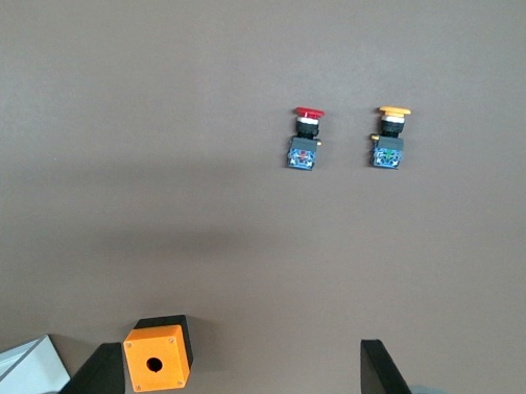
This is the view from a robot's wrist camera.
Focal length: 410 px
Question: The red cap left of the gripper?
Answer: No.

Question: How far above or below the gripper's pointing line is the red cap in the wrist camera image?
Answer: 5.2 in up.

Question: Looking down the gripper's axis, how far ahead of the tips is the red cap?
Answer: 14.3 in.

